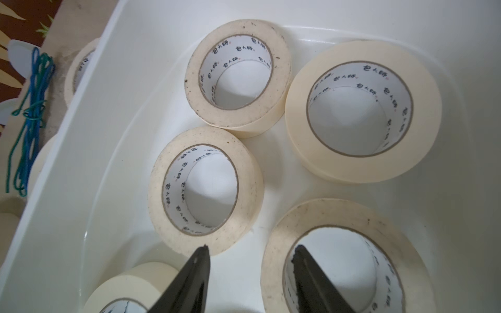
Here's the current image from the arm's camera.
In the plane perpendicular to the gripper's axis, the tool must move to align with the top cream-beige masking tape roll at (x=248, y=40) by 0.3 cm to the left and 10.7 cm up.
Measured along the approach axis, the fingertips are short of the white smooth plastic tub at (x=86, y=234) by 6.0 cm.
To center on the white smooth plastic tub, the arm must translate left.
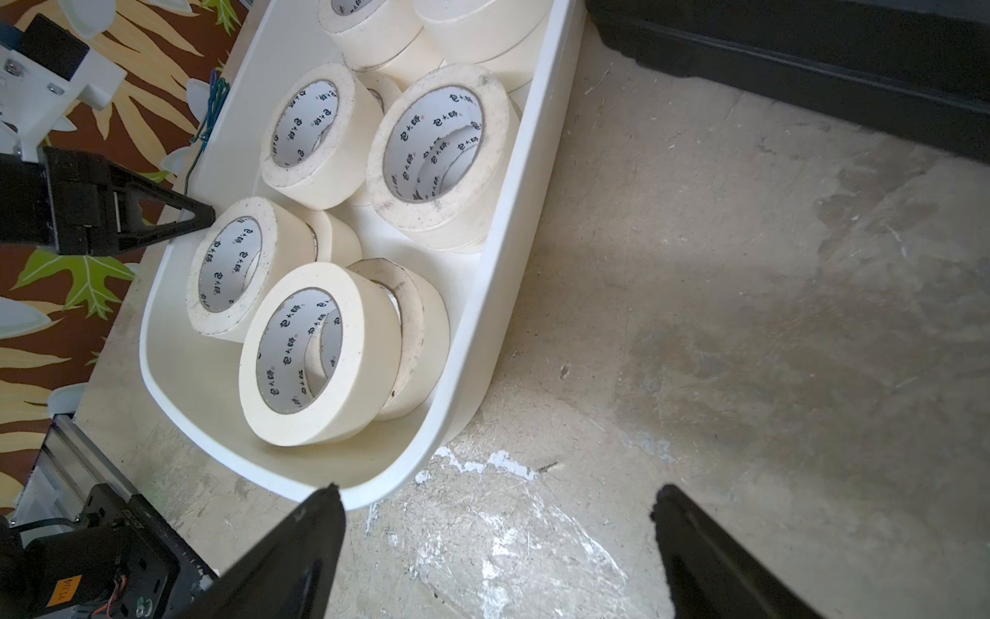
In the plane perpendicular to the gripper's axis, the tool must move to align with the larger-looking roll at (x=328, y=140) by 13.4 cm to the left and 7.6 cm up.
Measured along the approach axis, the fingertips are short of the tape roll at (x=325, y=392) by 10.9 cm.
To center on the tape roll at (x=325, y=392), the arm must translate left.
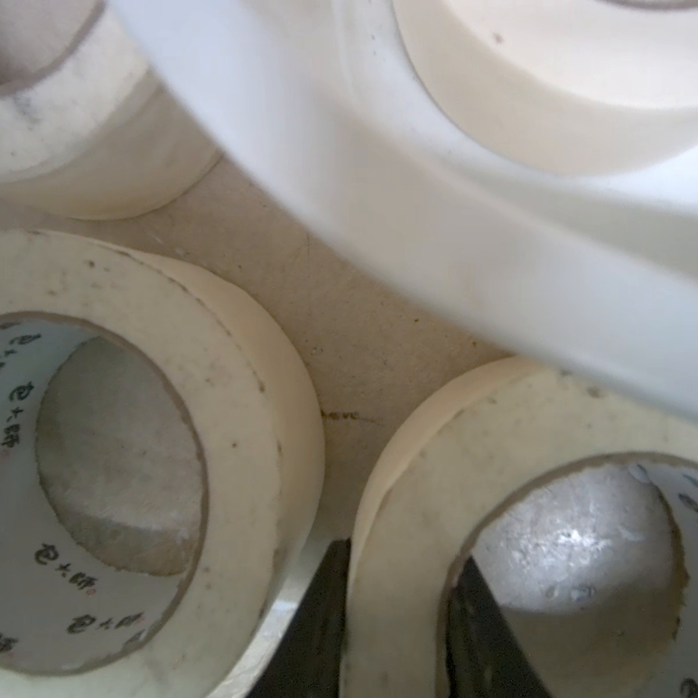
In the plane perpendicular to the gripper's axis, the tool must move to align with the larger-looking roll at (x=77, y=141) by 7.4 cm to the left and 8.6 cm up.
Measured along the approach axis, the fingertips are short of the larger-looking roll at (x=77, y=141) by 3.7 cm.
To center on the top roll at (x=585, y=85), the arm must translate right.
